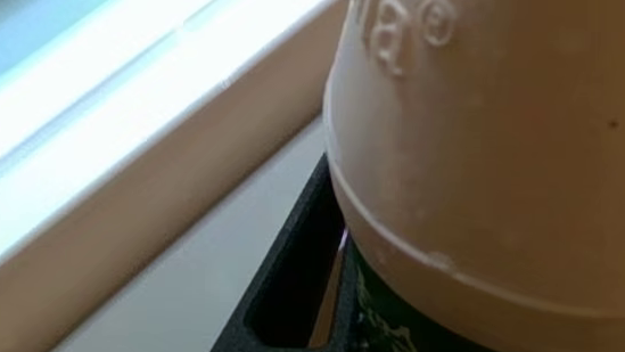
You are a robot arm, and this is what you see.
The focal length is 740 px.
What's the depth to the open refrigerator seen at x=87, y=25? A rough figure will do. Roughly 376mm.
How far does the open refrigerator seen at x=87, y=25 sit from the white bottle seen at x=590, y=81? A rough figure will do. I'd say 349mm.
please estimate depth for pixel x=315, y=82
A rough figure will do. The depth is 344mm.
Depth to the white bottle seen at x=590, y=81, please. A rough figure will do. The camera is 57mm from the white bottle seen at x=590, y=81.
